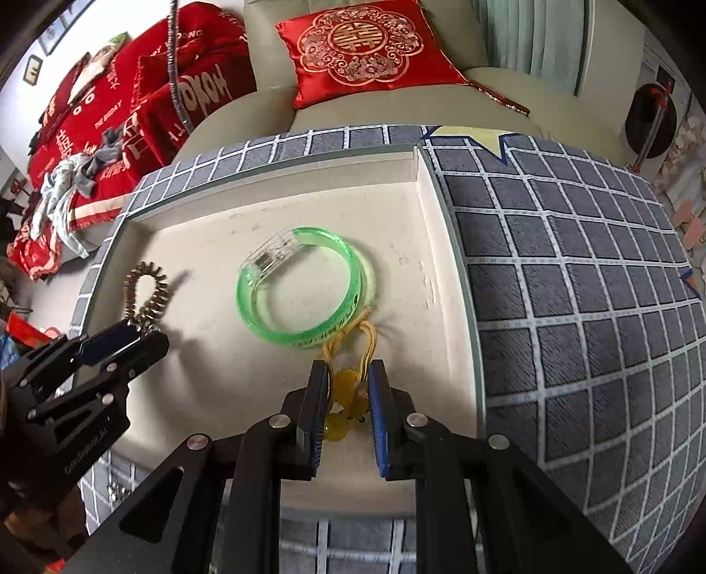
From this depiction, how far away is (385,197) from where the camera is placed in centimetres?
18.7

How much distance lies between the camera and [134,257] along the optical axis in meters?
0.218

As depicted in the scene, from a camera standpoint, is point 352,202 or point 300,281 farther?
point 352,202

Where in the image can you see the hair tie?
(148,291)

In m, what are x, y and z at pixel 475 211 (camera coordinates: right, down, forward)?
(0.093, -0.065, 0.173)

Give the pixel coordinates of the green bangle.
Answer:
(300,291)

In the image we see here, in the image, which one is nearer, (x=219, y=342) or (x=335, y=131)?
(x=219, y=342)

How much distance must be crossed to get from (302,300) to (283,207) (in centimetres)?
8.5

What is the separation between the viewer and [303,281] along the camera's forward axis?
6.56 inches

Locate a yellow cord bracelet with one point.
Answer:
(350, 388)

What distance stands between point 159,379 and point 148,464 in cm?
6.9

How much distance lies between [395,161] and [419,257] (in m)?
0.074

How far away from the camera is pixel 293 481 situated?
0.119 m

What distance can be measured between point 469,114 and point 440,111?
0.178ft

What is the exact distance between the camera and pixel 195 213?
0.212 m

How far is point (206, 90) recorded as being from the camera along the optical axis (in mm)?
626

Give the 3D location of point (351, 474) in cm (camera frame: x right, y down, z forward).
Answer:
(0.3, 8.7, 11.7)

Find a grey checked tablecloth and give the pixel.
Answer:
(574, 287)

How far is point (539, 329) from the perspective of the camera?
0.130 meters

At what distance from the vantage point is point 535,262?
0.485 feet

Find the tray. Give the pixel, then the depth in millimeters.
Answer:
[424, 273], 157 millimeters

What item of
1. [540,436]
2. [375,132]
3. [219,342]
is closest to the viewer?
[540,436]
